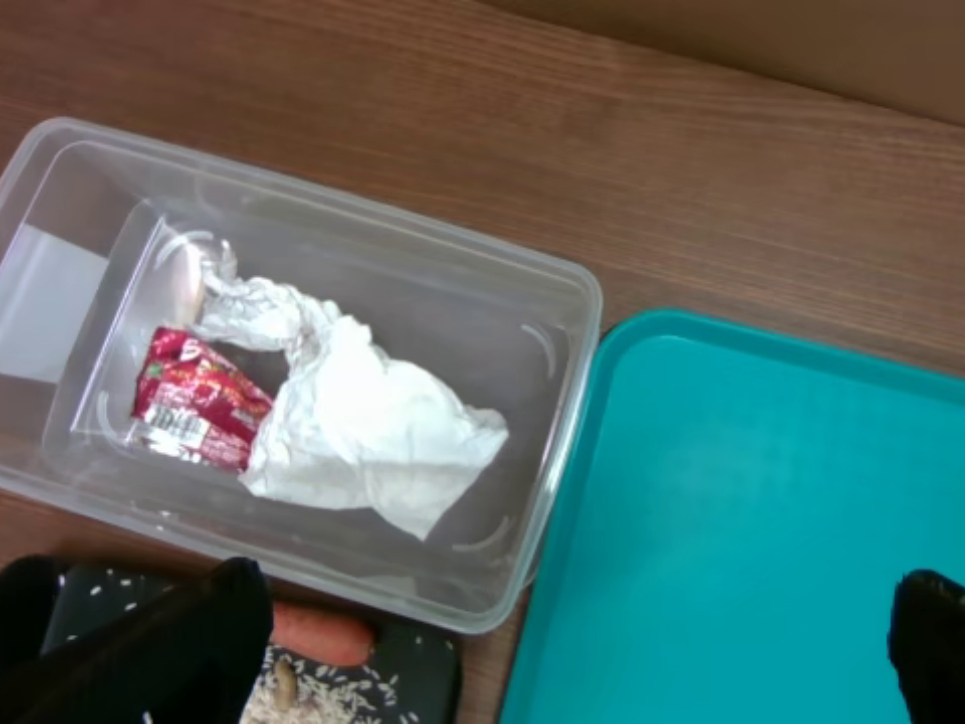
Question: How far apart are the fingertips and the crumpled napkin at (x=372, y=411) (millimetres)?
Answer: 303 mm

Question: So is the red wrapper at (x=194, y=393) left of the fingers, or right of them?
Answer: left

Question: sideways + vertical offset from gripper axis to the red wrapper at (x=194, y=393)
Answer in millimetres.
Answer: 228 mm left, 111 mm down

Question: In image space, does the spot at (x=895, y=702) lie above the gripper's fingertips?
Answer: no

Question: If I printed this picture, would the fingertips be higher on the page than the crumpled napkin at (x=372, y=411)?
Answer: no

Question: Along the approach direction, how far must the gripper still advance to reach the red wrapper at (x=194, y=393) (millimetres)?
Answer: 263 mm

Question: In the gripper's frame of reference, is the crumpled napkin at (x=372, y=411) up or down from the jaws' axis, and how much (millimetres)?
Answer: 117 mm down

